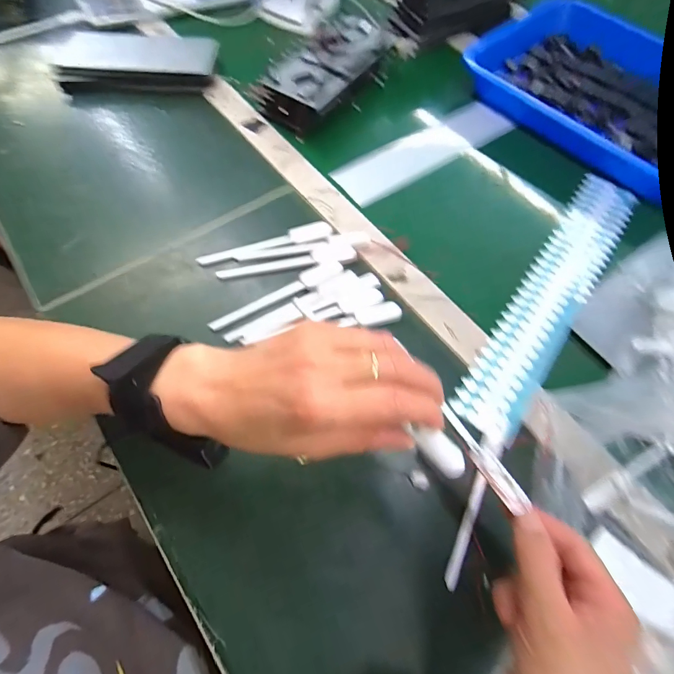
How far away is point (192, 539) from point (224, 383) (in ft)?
0.534

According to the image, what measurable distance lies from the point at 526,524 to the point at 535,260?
0.987 feet

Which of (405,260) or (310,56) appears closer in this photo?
(405,260)

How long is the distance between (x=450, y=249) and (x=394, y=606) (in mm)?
346

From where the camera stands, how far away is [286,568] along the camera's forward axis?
305 mm

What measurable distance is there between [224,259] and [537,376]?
33.8 centimetres

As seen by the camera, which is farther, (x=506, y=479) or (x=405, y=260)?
(x=405, y=260)

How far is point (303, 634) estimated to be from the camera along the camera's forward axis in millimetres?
287

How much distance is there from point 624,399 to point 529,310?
0.382 feet

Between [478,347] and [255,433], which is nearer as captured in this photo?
[255,433]

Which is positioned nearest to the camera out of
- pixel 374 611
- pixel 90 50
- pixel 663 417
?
pixel 374 611

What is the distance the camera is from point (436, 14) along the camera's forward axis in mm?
580

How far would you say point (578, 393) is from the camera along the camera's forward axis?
362 millimetres

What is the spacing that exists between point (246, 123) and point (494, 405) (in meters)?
0.462

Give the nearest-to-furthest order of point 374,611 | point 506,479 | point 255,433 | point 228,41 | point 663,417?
1. point 255,433
2. point 506,479
3. point 374,611
4. point 663,417
5. point 228,41

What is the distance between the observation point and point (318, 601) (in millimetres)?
296

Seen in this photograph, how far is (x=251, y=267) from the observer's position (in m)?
0.415

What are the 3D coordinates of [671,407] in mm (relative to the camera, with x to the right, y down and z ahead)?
(301, 63, 352)

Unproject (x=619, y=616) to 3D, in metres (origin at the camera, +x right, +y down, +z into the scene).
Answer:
(0.152, 0.150, 0.211)

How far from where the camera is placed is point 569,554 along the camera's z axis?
235mm

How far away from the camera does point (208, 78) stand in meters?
0.532

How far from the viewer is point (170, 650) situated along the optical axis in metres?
0.314

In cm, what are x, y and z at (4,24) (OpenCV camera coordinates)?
(-49.5, -46.5, 58.1)
